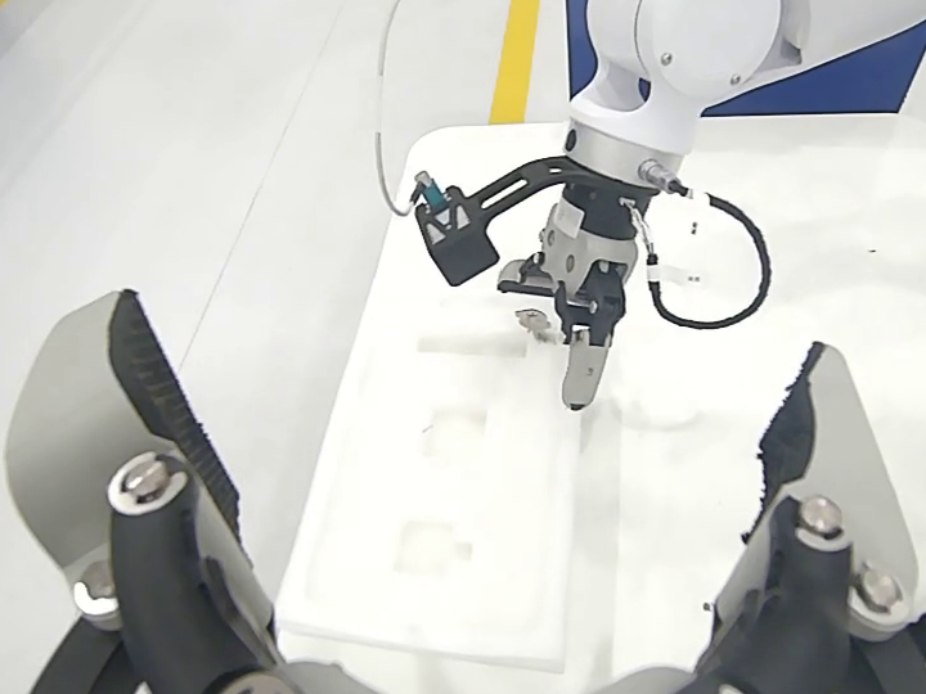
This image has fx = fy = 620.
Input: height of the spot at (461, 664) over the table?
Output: It's 0.8 inches up.
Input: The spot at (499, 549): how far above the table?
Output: It's 1.3 inches up.
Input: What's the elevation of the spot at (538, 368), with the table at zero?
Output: Its height is 1.3 inches.
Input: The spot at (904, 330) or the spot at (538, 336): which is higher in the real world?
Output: The spot at (538, 336) is higher.
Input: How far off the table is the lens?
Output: It's 18.6 inches up.
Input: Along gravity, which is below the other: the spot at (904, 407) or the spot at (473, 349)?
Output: The spot at (904, 407) is lower.
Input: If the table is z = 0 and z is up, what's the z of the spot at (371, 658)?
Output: It's 1.2 inches up.
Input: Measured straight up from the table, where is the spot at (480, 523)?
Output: It's 1.2 inches up.
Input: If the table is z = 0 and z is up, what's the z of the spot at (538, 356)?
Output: Its height is 1.3 inches.
